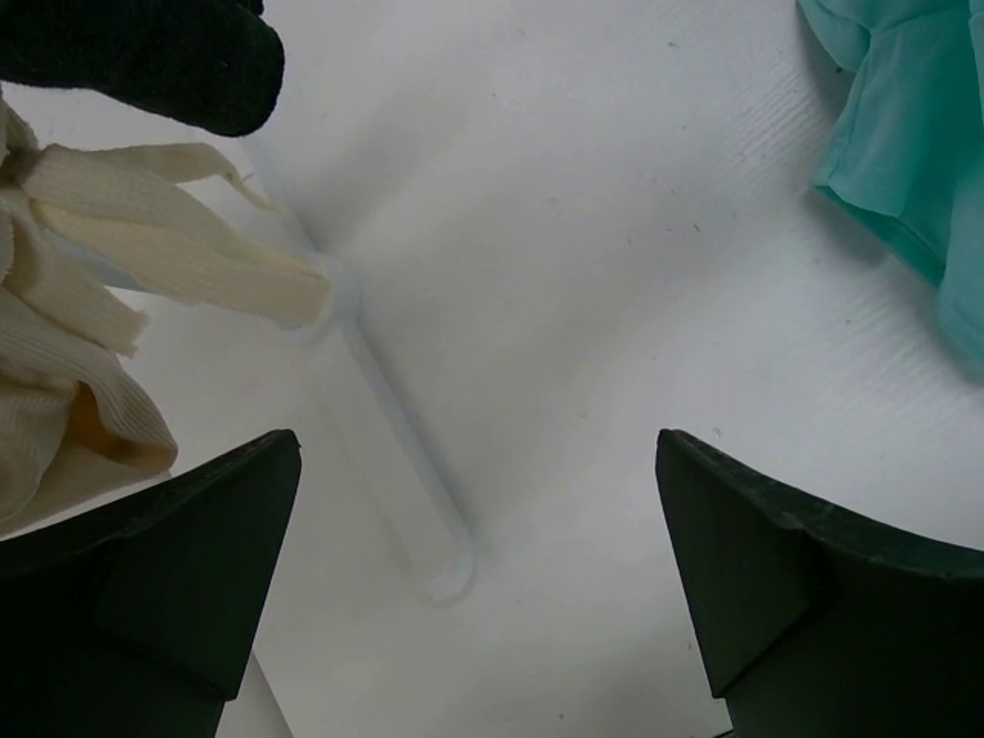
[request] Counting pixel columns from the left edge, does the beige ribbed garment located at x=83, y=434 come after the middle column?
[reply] no
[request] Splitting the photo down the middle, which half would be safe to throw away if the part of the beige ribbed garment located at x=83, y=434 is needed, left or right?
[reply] right
